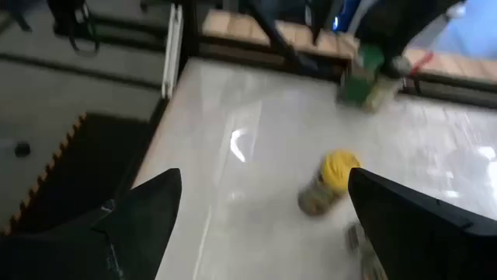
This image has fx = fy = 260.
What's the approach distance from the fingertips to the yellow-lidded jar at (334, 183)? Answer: around 5.6 inches
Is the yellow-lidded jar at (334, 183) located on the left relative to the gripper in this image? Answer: no
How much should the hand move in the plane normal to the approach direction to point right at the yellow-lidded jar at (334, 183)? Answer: right: 3.2 inches / down: 3.2 inches
